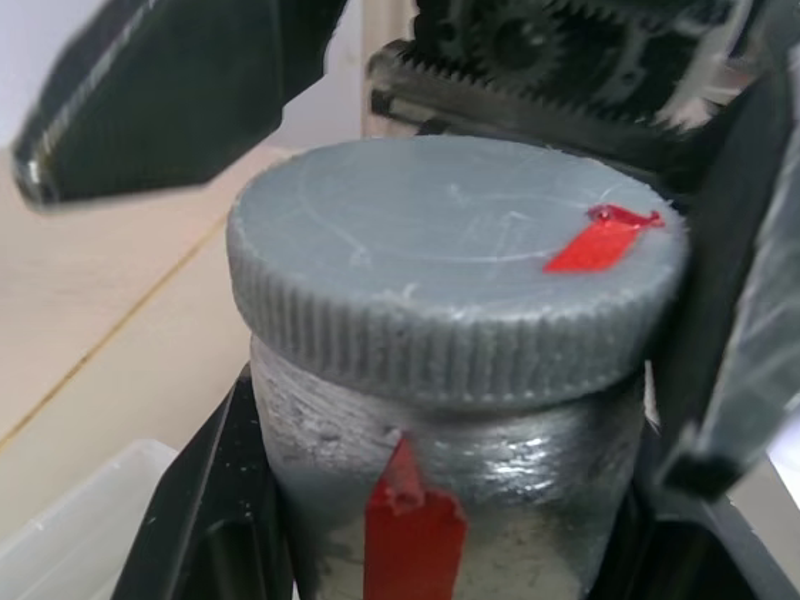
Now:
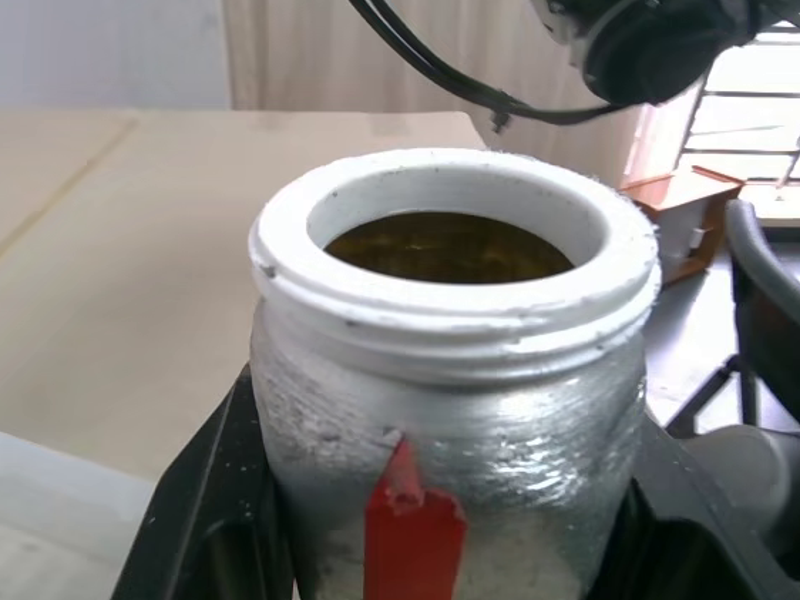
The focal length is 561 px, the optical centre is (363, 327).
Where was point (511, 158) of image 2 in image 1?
moved
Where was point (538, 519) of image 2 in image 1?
on the gripper
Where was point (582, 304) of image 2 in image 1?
moved
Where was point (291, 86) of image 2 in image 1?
hidden
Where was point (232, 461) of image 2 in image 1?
on the gripper
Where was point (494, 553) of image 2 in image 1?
on the gripper
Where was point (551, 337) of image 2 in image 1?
moved
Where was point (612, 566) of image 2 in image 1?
on the gripper
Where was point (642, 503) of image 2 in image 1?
on the gripper
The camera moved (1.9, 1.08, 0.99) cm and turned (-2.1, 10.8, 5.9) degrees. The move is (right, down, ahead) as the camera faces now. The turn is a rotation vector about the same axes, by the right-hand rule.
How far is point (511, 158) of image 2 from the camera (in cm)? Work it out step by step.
In image 1: it moved, so can't triangulate
Depth ≈ 6.8 cm
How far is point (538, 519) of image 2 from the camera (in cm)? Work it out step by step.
In image 1: it moves with the camera, so can't triangulate
Depth ≈ 5.6 cm
